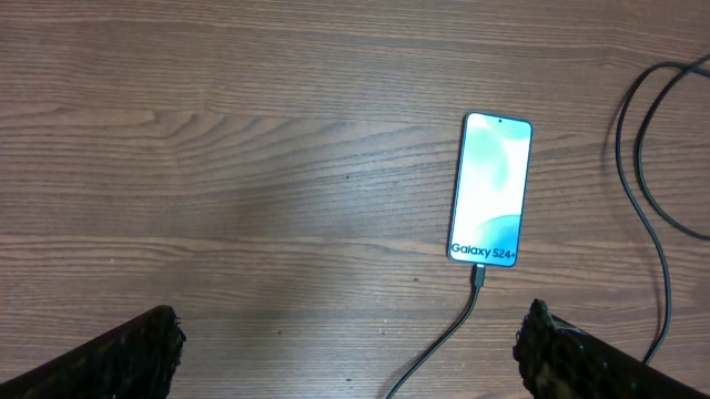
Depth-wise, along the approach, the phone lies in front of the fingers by 26.3 centimetres.
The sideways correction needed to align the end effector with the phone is 13.8 centimetres right.
